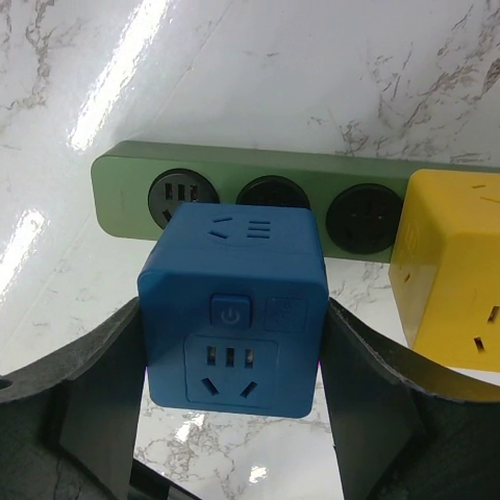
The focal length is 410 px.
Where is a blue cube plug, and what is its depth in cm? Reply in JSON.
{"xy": [234, 289], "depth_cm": 12.5}
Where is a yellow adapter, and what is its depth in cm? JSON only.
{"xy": [482, 268], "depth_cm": 13.3}
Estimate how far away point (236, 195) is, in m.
0.20
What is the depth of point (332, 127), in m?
0.20
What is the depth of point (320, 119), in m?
0.20
